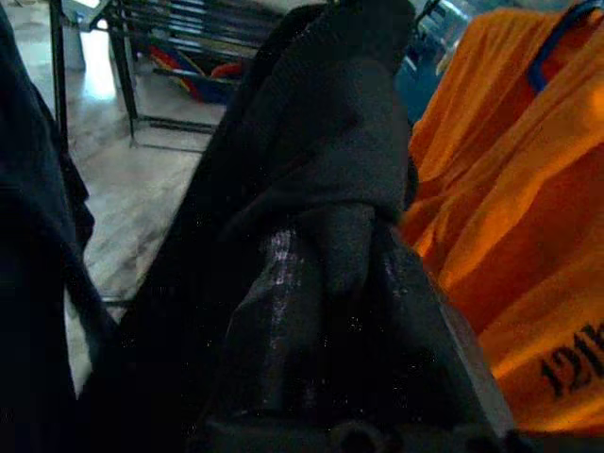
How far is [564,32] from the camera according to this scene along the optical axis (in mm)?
249

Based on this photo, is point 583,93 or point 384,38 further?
point 583,93

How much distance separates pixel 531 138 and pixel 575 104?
0.030 metres

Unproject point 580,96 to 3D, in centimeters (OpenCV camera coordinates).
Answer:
(16.0, -7.2, 22.0)

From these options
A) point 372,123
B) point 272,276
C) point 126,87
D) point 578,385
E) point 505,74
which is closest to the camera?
point 272,276

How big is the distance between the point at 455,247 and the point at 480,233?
0.024 meters

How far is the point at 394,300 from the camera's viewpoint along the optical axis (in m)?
0.063

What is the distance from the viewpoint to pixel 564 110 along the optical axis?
22.7 cm

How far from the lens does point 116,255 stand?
3.086 feet

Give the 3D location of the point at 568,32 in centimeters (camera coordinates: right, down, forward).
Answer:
(17.0, -12.2, 24.6)

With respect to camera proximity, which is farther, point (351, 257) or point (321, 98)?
point (321, 98)

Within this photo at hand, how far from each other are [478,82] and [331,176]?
0.885 feet

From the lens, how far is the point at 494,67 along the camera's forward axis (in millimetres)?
284

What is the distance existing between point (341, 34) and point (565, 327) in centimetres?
20.6

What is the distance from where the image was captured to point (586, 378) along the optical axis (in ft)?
0.672

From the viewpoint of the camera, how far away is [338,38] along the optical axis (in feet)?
0.361

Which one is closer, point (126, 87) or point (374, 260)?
point (374, 260)

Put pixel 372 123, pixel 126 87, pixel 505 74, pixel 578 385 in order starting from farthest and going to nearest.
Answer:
pixel 126 87, pixel 505 74, pixel 578 385, pixel 372 123

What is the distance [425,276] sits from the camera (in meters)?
0.068

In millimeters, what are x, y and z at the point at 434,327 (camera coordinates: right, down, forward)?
(20, 16, 59)

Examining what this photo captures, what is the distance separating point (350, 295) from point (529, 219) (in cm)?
22.4

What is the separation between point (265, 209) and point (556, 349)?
0.696 feet

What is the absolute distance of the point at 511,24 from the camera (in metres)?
0.278
